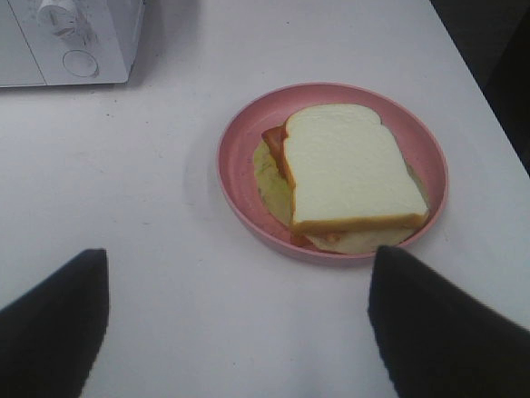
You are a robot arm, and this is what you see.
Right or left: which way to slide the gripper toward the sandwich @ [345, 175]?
right
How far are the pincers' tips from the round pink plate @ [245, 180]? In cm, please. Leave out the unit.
31.6
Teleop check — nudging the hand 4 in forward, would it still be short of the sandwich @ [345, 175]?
Yes.
